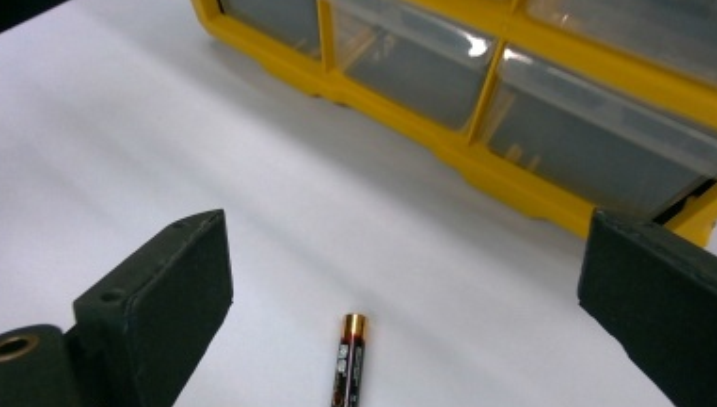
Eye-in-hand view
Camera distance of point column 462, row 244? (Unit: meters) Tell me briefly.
About 0.257 meters from the camera.
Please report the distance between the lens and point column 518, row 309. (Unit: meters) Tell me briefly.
0.234 meters or so.
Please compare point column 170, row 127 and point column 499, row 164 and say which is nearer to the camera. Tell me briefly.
It looks like point column 499, row 164 is nearer.
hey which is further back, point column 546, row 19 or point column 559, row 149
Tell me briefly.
point column 559, row 149
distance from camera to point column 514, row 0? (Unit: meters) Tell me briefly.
Roughly 0.181 meters.
